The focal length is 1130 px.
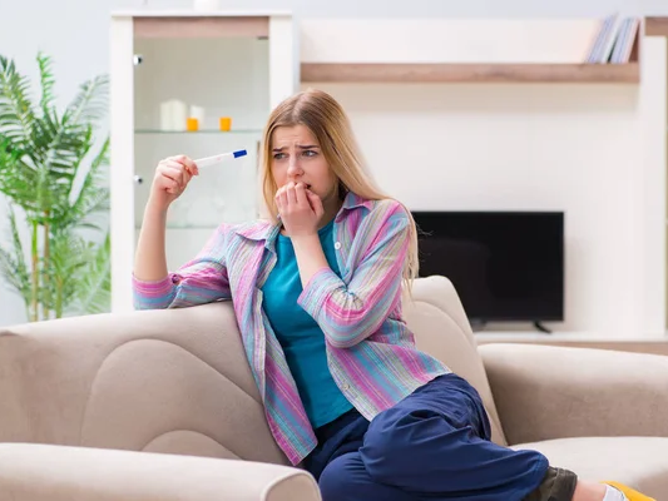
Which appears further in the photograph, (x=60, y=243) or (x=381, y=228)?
(x=60, y=243)

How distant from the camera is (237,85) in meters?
4.89

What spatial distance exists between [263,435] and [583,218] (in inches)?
138

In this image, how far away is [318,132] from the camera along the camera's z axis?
2.16m

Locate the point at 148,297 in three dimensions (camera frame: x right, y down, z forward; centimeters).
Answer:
(-34, 9, 210)

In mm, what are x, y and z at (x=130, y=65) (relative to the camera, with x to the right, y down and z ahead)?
(-871, -793, 4874)

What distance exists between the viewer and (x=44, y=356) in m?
1.76

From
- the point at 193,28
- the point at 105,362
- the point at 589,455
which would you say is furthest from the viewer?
the point at 193,28

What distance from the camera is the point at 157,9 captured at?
5205mm

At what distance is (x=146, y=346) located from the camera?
194 cm

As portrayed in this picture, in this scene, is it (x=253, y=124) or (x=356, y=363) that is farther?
(x=253, y=124)

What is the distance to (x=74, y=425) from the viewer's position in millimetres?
1766

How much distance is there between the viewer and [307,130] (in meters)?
2.16

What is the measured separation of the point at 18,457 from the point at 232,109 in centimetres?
348

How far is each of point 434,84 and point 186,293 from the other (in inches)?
129

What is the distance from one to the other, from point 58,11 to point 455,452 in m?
4.15

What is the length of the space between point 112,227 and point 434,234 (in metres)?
1.43

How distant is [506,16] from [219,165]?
153 cm

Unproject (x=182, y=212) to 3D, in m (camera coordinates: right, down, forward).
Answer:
(-0.65, -0.16, 4.87)

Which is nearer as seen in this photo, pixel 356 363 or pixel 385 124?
pixel 356 363

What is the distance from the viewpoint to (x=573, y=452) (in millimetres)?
2256

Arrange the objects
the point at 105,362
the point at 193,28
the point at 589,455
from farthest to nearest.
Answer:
the point at 193,28, the point at 589,455, the point at 105,362

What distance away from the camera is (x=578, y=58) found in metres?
5.22
